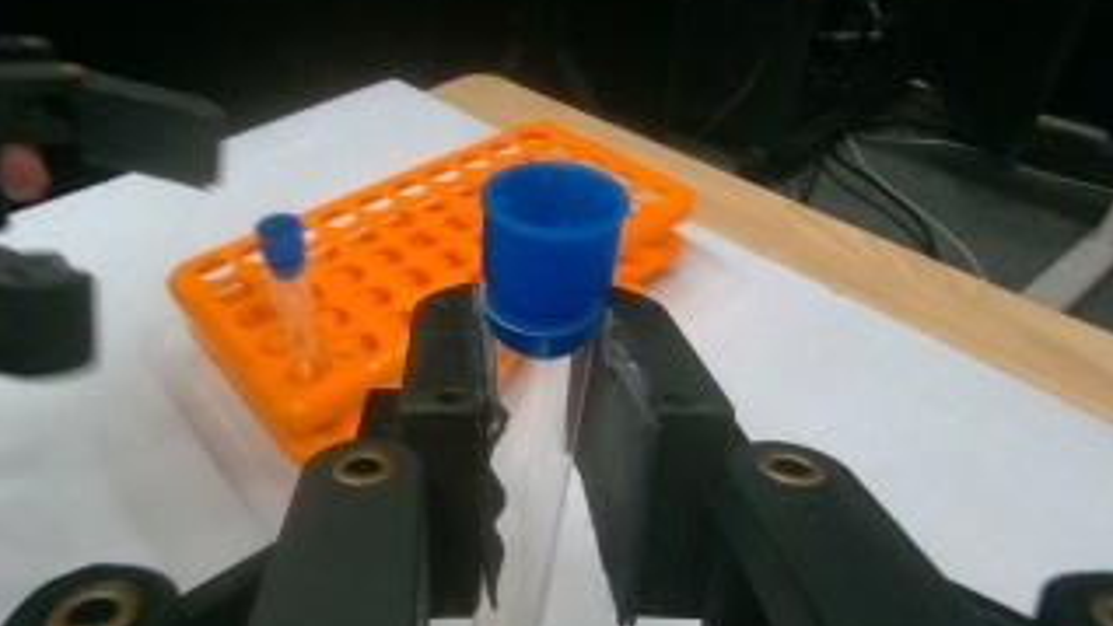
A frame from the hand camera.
(1) Compute the depth of the blue cap at (554, 204) in camera coordinates.
[A] 0.03 meters
[B] 0.07 meters
Solution: B
(2) What's the span of the blue cap at (554, 204) along its longest direction?
[A] 0.03 meters
[B] 0.05 meters
[C] 0.02 meters
Solution: C
(3) How far from the camera would you say the orange rack at (393, 236) is?
[A] 0.81 meters
[B] 0.37 meters
Solution: B
